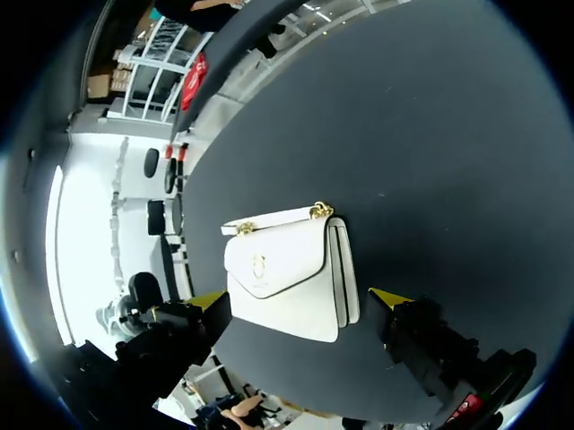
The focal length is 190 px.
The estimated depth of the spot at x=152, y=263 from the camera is 60 inches.
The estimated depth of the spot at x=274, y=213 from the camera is 11 inches.
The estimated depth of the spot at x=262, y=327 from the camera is 13 inches.
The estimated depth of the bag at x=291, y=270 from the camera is 8 inches.
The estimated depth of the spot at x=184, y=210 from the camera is 25 inches.
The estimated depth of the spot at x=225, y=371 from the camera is 76 inches.
